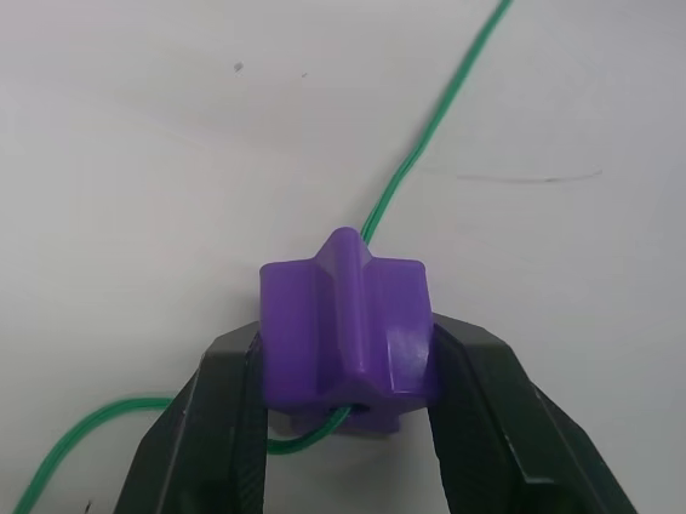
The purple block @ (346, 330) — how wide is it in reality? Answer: That'd be about 30 mm.
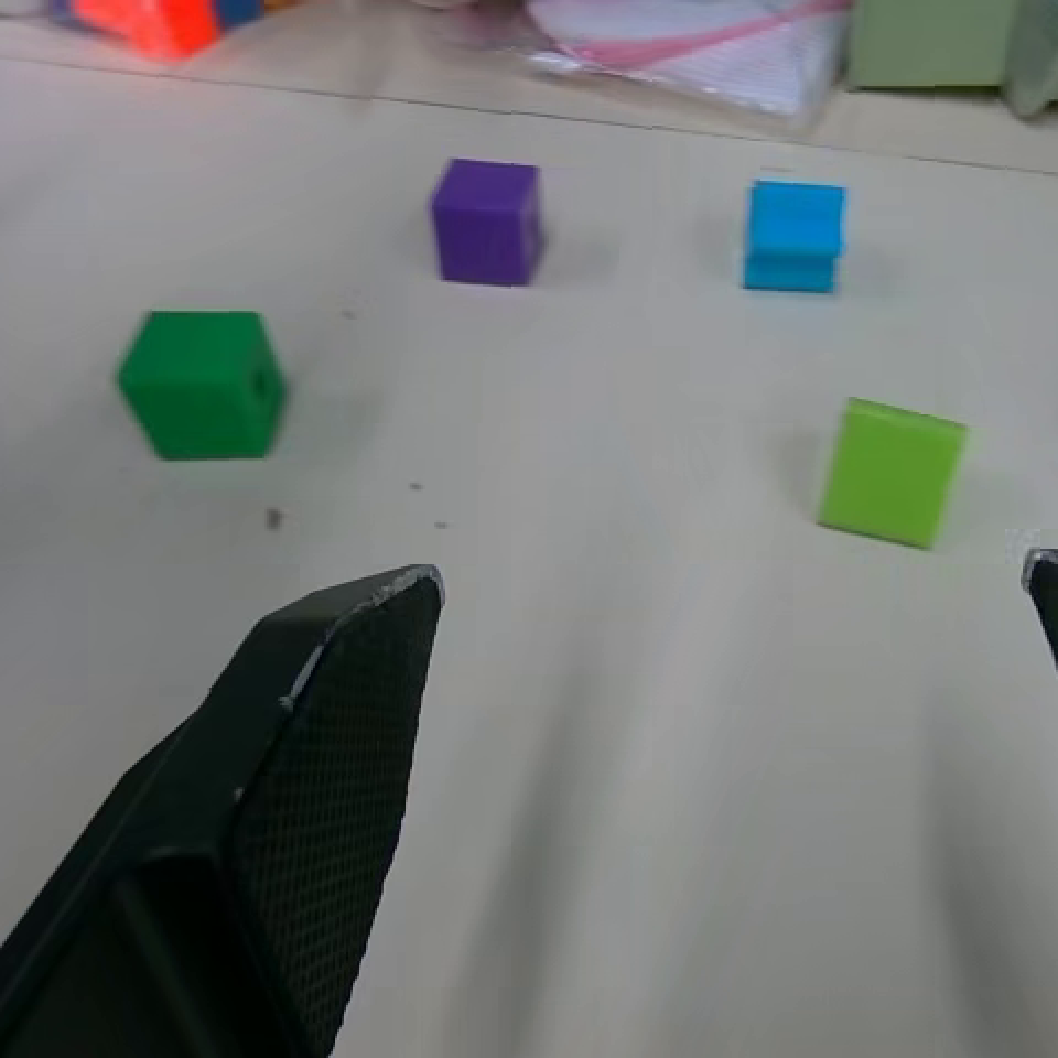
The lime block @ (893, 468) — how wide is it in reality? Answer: That'd be about 28 mm.
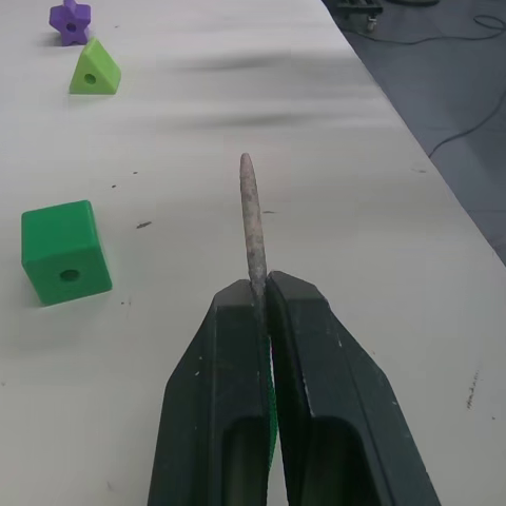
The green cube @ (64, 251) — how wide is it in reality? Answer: That'd be about 29 mm.
